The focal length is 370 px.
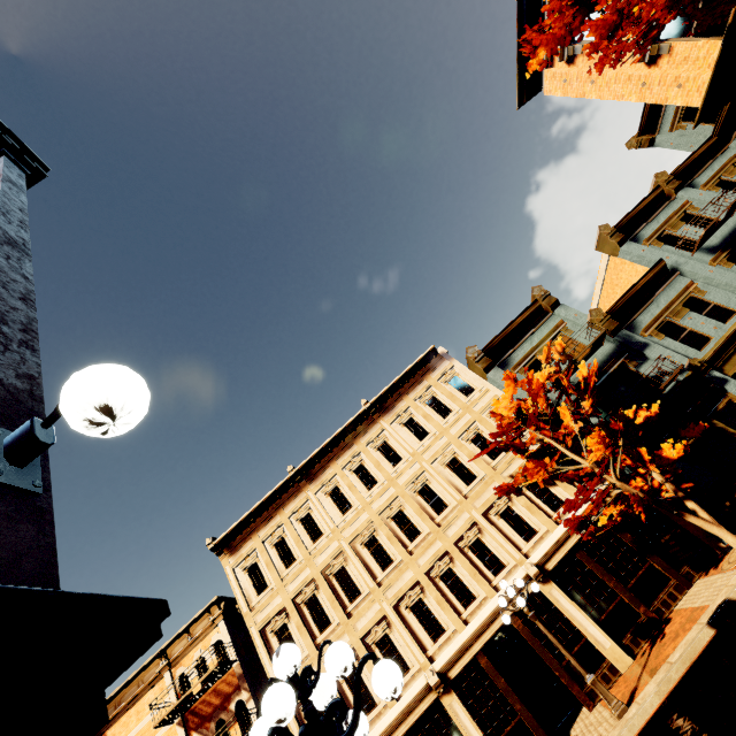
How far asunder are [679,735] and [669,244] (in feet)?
67.6

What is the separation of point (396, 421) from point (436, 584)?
7313 millimetres

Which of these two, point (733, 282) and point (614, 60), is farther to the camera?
point (733, 282)

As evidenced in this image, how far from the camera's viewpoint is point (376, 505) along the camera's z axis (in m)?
16.7

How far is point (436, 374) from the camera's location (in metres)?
19.5

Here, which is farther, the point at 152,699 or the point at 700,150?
the point at 700,150

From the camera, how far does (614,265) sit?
20.6 meters

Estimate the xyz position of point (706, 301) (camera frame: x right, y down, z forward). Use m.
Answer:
(15.42, -3.01, 16.75)

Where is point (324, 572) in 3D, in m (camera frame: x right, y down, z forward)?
(-1.85, 8.78, 15.82)

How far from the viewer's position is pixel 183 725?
15.2 metres

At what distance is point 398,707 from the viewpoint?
12414mm

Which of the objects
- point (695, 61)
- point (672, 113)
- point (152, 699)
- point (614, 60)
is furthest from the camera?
point (672, 113)

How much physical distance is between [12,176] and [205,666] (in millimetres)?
19713

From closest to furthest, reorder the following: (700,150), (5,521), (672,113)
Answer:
(5,521) → (700,150) → (672,113)

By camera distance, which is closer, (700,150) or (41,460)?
(41,460)

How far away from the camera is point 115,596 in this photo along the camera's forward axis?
3.92 ft

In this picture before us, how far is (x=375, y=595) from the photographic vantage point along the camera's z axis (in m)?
14.7

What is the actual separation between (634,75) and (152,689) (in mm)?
31363

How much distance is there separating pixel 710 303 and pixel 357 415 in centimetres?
1709

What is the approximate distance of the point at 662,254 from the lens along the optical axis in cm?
1844

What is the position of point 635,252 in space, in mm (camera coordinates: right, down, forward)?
(13839, -5982, 19047)

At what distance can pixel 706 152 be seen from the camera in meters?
21.2

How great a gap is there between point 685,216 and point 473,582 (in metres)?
21.6
